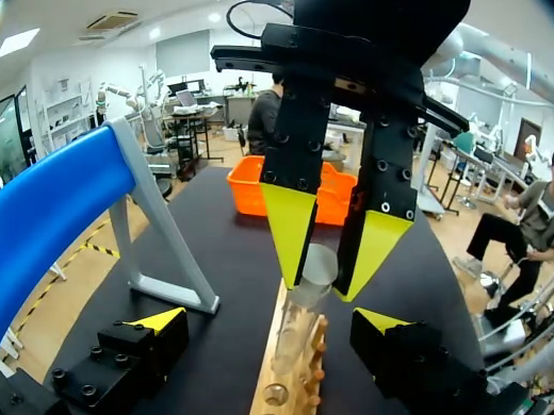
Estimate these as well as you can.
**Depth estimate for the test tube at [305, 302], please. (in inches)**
3.7 inches

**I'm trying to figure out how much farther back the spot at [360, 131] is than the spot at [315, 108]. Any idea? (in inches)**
56.9 inches

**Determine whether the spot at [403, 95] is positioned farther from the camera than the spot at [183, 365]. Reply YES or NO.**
NO

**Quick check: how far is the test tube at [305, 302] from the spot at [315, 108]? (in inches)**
3.3 inches

